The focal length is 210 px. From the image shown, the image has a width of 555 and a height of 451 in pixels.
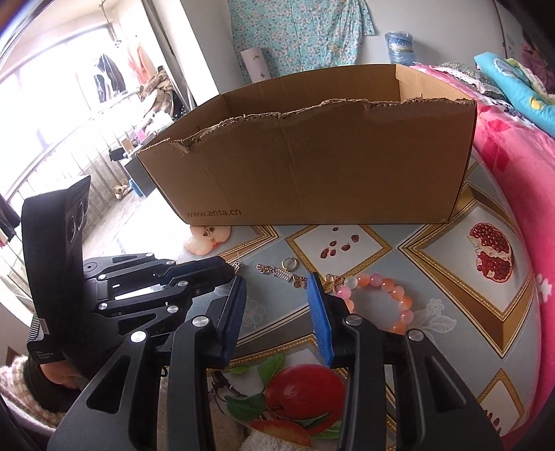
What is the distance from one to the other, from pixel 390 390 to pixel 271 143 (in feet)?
0.590

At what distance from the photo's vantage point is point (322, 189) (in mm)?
161

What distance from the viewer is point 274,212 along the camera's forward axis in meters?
0.196

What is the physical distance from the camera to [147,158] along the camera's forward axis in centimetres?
17.7

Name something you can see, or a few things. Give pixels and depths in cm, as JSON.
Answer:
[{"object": "round table", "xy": [434, 250], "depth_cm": 13.9}, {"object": "brown cardboard box", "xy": [312, 167], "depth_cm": 14.7}]

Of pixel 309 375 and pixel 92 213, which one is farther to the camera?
pixel 92 213

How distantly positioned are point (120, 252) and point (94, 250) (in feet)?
5.602

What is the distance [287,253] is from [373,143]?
0.113m

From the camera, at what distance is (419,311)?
0.114 metres

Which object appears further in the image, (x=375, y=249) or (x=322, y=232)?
(x=322, y=232)

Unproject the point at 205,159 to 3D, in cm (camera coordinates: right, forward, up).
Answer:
(-5.8, 16.4, 5.8)

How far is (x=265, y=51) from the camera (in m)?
1.551

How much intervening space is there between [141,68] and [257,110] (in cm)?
245.4

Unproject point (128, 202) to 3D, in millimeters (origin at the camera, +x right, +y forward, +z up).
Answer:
(-1436, 1719, 259)

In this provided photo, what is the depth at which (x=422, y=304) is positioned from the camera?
0.380 feet

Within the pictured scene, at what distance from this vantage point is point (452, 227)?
0.144m

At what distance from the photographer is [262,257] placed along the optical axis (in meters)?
0.189
